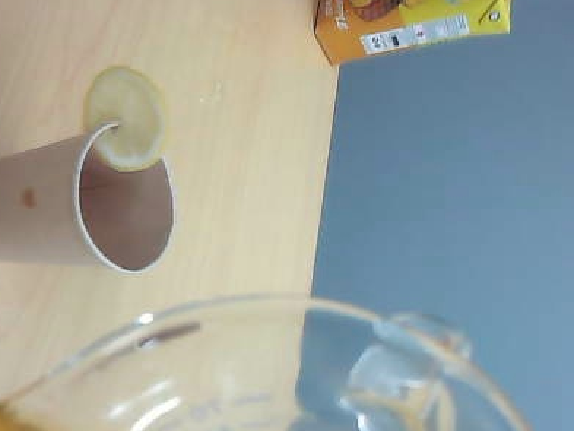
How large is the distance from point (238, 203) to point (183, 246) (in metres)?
0.10

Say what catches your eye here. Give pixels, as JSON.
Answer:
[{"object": "clear cup", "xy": [324, 415]}]

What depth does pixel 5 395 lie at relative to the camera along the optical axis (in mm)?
382

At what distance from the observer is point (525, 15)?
81.46 inches

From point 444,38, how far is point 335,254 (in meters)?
1.08

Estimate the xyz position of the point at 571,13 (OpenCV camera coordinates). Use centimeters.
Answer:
(84.7, -60.0, 195.4)

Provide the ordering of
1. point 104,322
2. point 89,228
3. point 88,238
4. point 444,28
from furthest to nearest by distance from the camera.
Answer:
1. point 444,28
2. point 104,322
3. point 89,228
4. point 88,238

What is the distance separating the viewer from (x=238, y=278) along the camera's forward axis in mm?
620

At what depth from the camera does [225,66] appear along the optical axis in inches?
25.01

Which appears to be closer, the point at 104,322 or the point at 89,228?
the point at 89,228

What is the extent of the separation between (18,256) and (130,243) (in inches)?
2.15

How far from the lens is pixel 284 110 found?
2.424 feet

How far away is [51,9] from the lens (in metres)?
0.45

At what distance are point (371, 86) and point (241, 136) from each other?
5.487 feet

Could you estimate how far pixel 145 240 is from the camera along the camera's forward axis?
14.68 inches

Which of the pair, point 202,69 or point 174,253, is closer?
point 174,253

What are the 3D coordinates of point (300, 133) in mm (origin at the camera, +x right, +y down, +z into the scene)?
(16, -94, 774)

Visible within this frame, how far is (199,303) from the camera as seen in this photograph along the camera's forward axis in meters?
0.53
